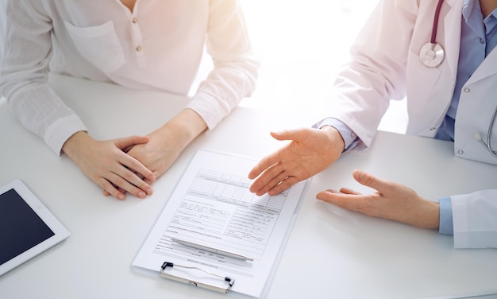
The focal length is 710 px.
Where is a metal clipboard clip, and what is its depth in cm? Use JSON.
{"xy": [197, 282], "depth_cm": 112.1}
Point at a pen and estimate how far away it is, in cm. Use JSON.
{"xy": [211, 250], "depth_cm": 116.4}
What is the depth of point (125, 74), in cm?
150.3
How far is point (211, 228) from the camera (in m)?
1.202
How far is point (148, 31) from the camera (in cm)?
144.4
